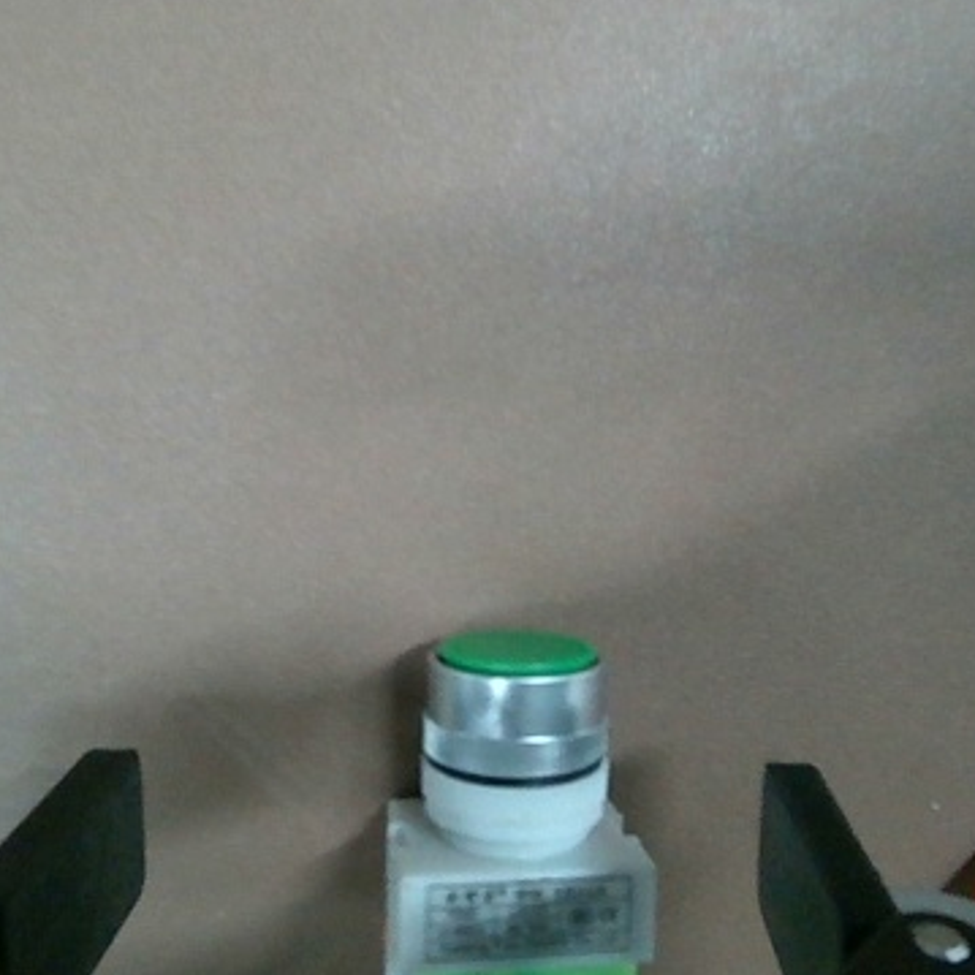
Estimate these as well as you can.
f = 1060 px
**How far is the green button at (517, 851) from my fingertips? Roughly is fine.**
0.02 m

